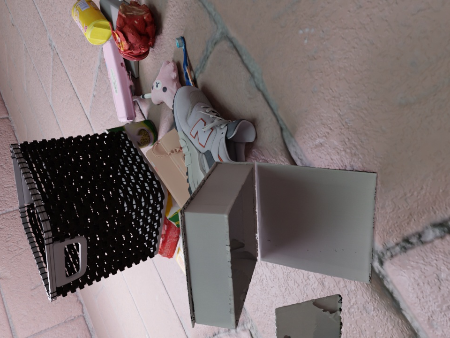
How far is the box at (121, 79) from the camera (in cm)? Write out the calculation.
Edge pixels: (111, 36), (129, 121)
True size: about 22.2 cm
Size in the image = sqrt((129 - 111)^2 + (121 - 36)^2) = 87 px
Focal length: about 430 px
Distance from the camera = focal length * true size / size in the image = 430 * 22.2 / 87 = 109.7 cm
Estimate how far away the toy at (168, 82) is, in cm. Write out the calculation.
Edge pixels: (173, 61), (155, 104)
True size: about 9.5 cm
Size in the image = sqrt((173 - 155)^2 + (104 - 61)^2) = 47 px
Distance from the camera = focal length * true size / size in the image = 430 * 9.5 / 47 = 86.9 cm
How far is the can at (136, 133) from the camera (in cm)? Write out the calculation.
Edge pixels: (105, 132), (153, 122)
True size: about 11.9 cm
Size in the image = sqrt((153 - 105)^2 + (132 - 122)^2) = 49 px
Distance from the camera = focal length * true size / size in the image = 430 * 11.9 / 49 = 104.4 cm
